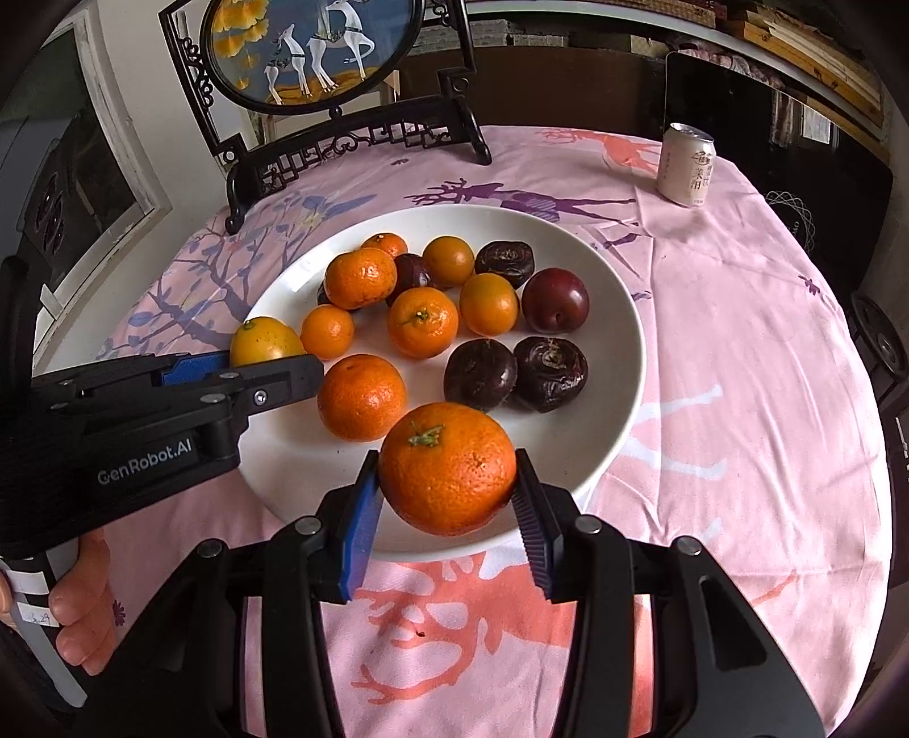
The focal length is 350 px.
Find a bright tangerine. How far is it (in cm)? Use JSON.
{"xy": [446, 468], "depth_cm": 9.4}
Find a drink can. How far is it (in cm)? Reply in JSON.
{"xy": [686, 165], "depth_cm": 25.8}
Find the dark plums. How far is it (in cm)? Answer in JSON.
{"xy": [514, 372], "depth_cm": 16.1}
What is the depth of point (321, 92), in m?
0.339
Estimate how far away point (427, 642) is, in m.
0.125
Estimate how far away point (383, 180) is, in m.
0.394
